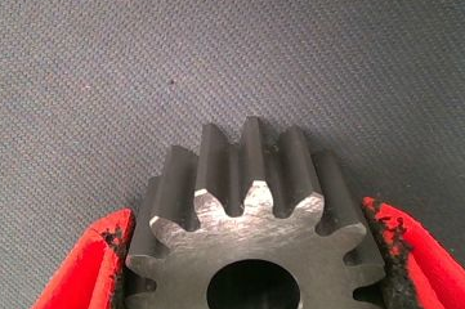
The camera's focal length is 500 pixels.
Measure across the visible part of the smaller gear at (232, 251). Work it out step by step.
Actual size ≈ 3.8 cm
Endpoints: (130, 248), (380, 256)
Size in the image = √((380 - 130)² + (256 - 248)²) = 250 px
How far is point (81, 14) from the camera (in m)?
0.086
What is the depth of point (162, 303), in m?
0.077
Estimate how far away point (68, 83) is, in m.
0.091
